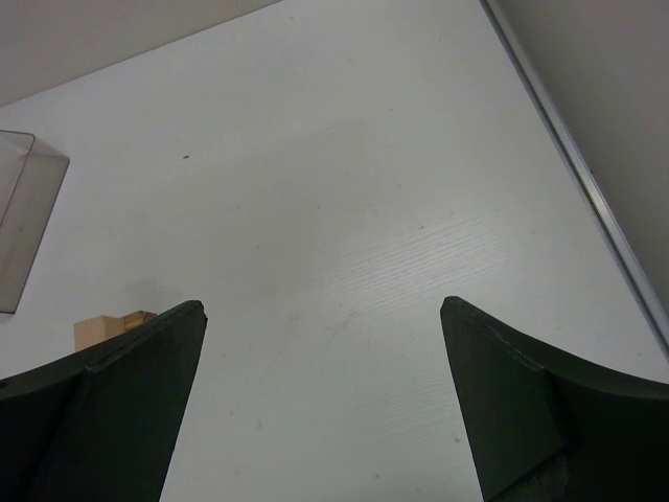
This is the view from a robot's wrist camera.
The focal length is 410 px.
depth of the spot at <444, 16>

~54.4 centimetres

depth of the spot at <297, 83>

~55.0 centimetres

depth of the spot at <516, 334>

~10.4 centimetres

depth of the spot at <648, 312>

~42.5 centimetres

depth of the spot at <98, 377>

~8.4 centimetres

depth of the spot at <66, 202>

~55.6 centimetres

